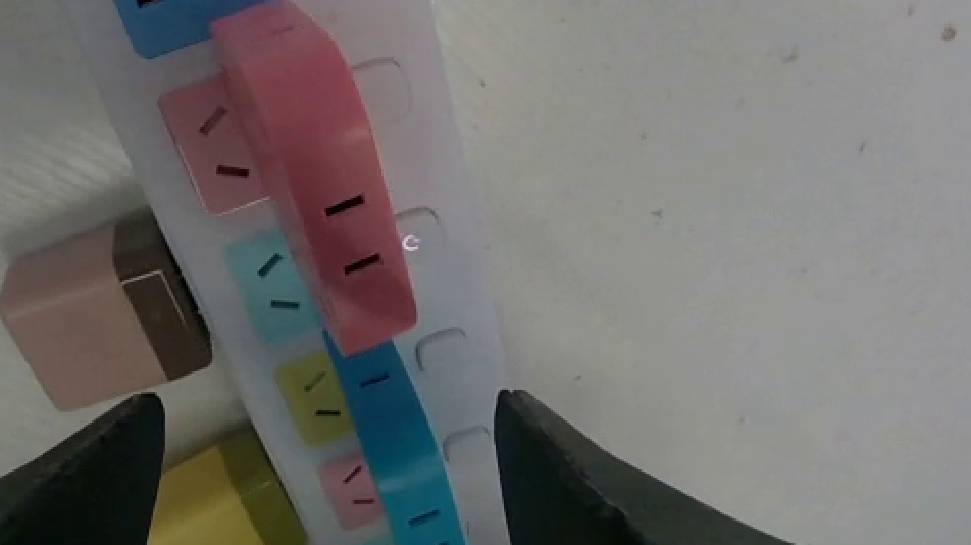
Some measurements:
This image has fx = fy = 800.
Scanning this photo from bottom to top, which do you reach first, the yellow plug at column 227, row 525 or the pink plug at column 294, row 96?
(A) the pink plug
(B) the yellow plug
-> (B)
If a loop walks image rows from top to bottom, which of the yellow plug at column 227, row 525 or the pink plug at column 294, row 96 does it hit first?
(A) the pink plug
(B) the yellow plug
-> (A)
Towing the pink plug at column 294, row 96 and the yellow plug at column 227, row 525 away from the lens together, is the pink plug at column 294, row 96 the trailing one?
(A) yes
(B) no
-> (A)
